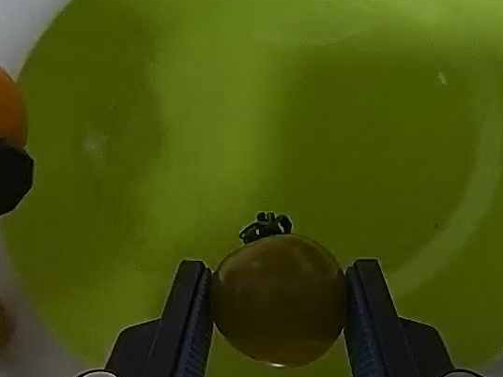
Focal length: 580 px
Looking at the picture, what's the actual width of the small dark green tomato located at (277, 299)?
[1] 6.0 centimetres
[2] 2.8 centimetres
2
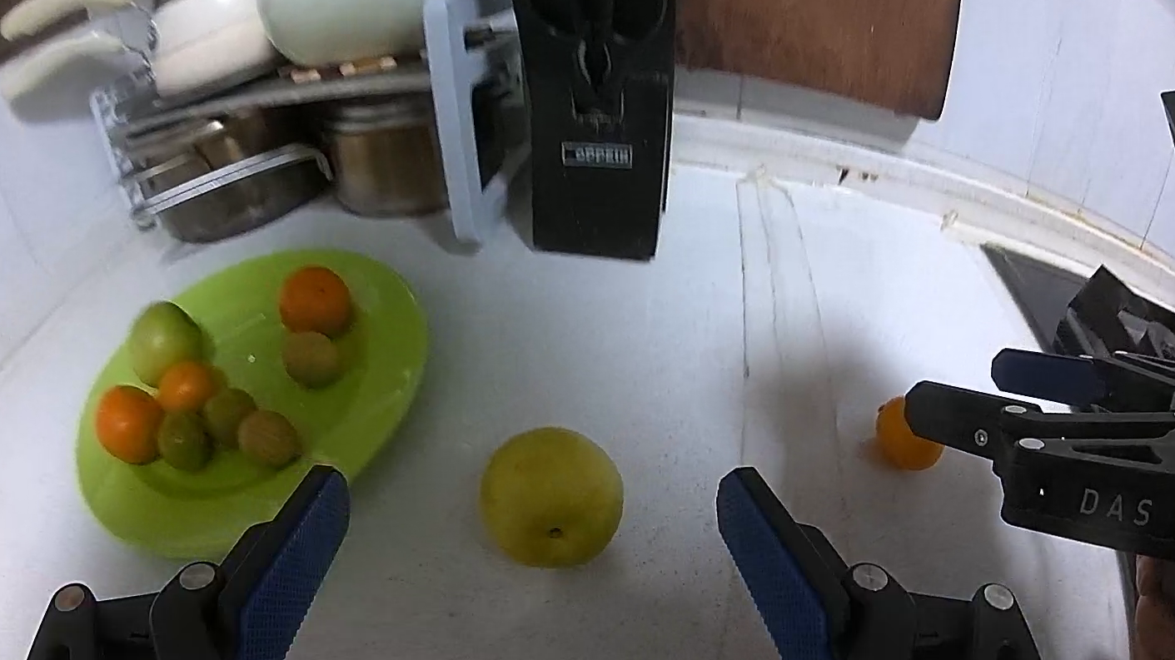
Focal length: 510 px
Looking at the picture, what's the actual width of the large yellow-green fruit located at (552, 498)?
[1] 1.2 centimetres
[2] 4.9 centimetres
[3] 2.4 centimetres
2
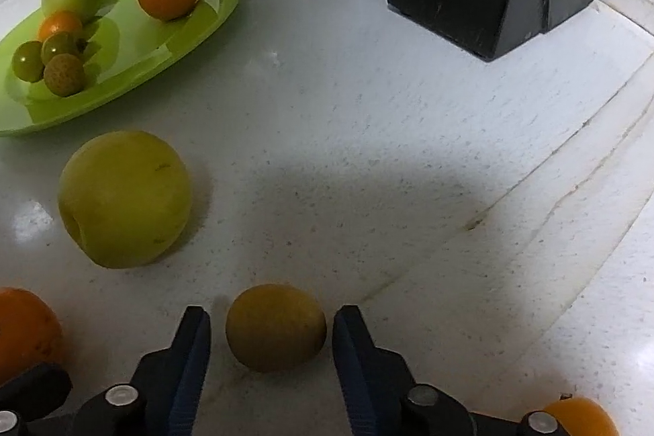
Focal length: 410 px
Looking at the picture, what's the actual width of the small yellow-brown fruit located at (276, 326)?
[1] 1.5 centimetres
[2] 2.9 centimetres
2
